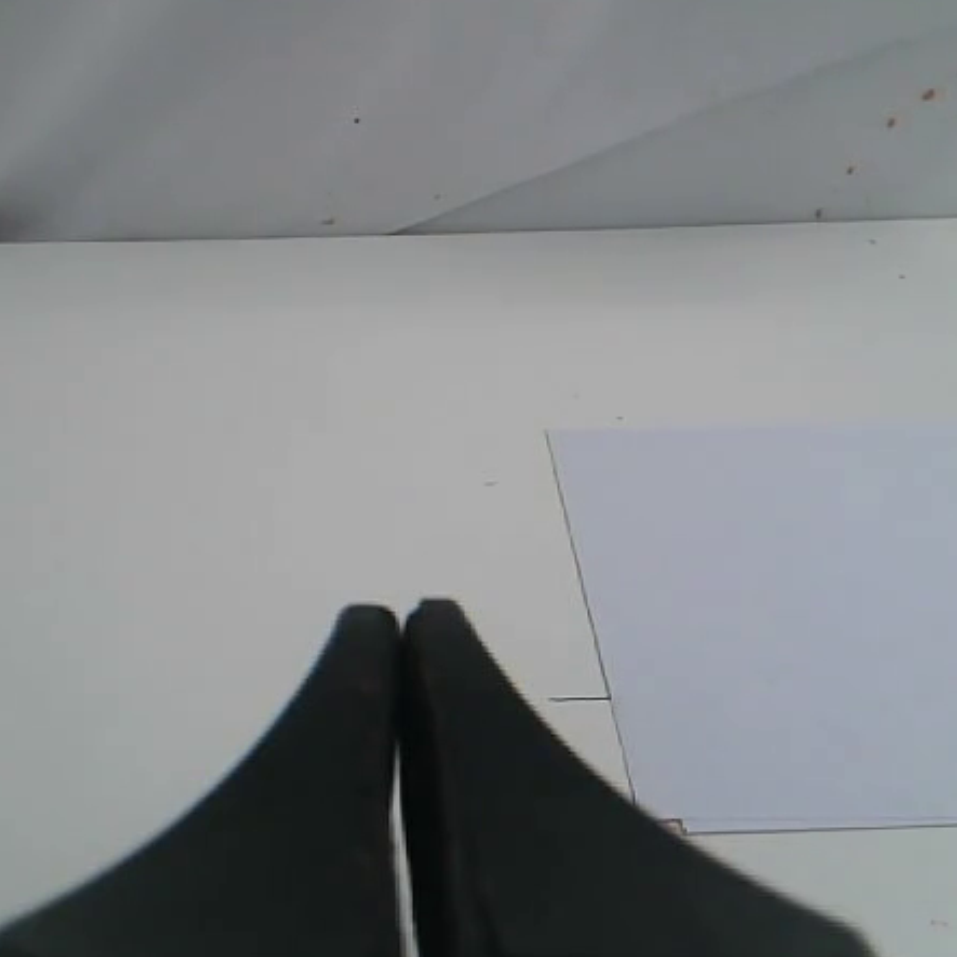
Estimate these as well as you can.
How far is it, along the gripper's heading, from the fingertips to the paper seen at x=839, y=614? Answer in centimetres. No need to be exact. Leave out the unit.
24
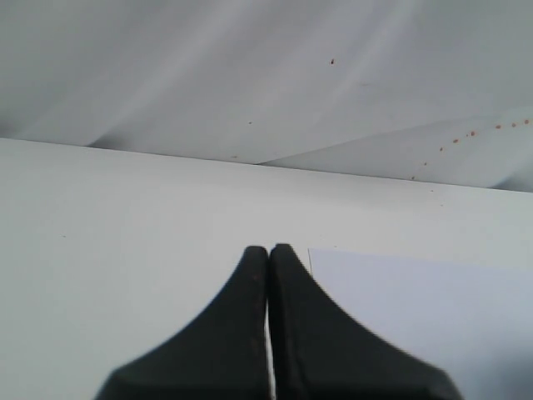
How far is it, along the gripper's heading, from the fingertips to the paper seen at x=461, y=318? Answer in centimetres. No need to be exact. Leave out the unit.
25
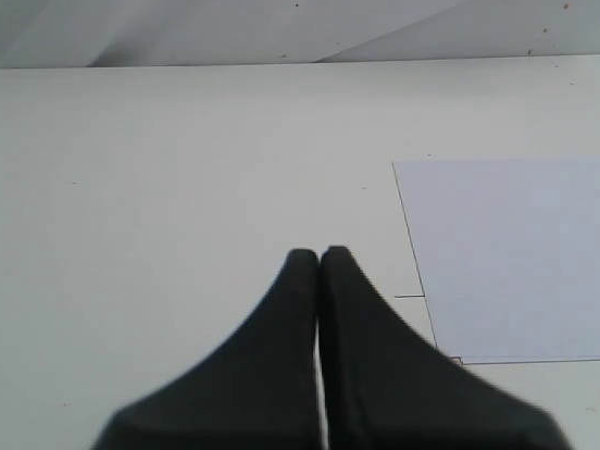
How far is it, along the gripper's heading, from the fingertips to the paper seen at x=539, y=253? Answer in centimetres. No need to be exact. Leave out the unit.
24
